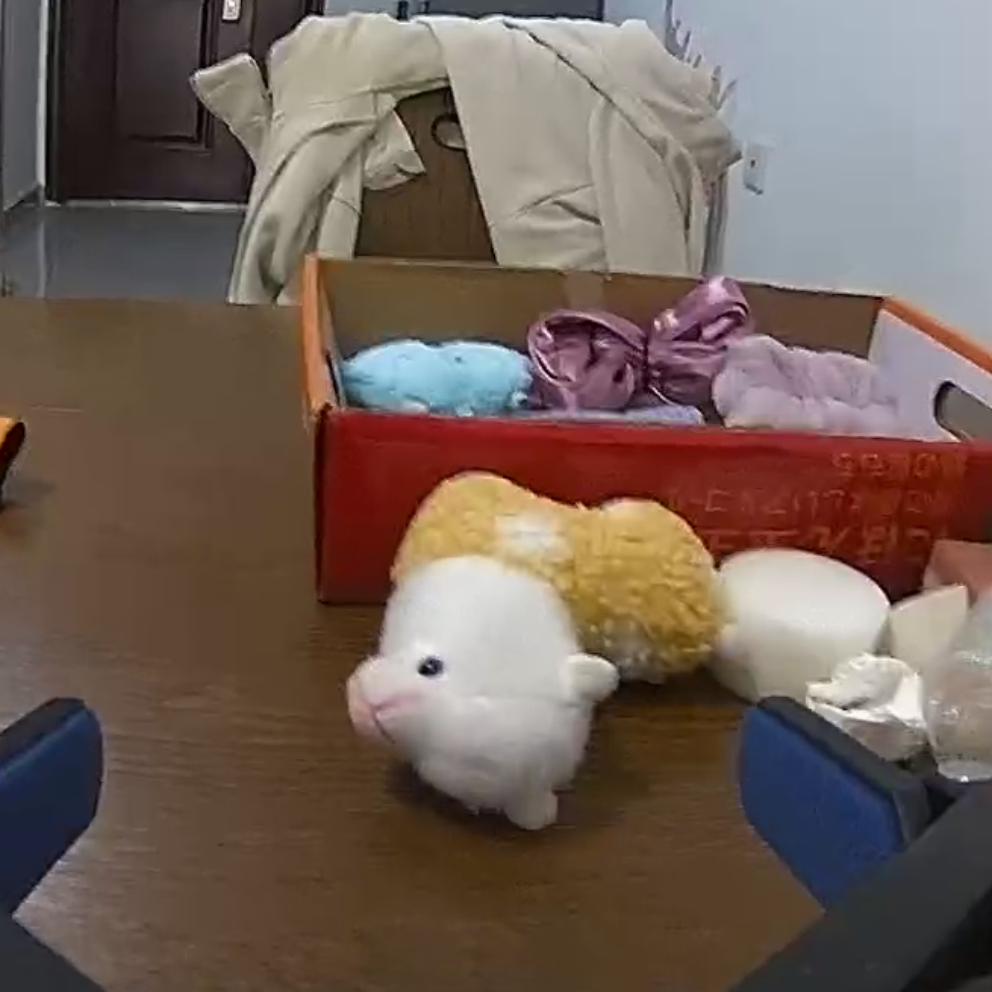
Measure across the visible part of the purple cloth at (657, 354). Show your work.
Physical size ~ 10.1 cm
Edges: (533, 381), (736, 338)
Apparent size = sqrt((736 - 533)**2 + (381 - 338)**2) = 208 px
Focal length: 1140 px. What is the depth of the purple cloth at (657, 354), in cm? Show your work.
Distance from the camera = focal length * physical size / apparent size = 1140 * 10.1 / 208 = 55.4 cm
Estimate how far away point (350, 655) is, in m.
0.354
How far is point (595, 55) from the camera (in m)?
1.197
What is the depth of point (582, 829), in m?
0.284
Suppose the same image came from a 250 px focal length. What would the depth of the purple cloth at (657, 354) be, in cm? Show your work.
Distance from the camera = focal length * physical size / apparent size = 250 * 10.1 / 208 = 12.1 cm
